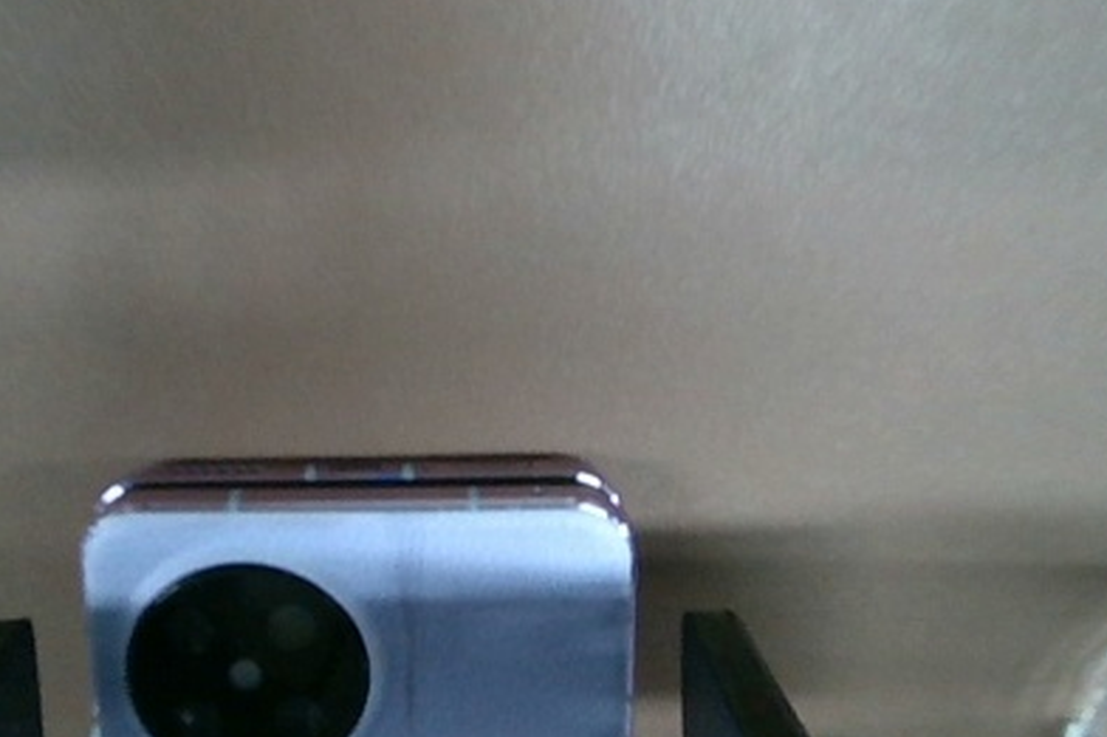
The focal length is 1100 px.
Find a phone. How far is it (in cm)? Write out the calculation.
Location: (365, 656)
Edges: (94, 681), (631, 681)
Apparent size = 631 - 94 = 537 px
Actual size ≈ 7.3 cm
Distance = focal length × actual size / apparent size = 1100 × 7.3 / 537 = 15.0 cm
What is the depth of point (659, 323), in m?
0.152
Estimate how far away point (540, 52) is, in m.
0.146
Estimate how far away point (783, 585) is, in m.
0.159
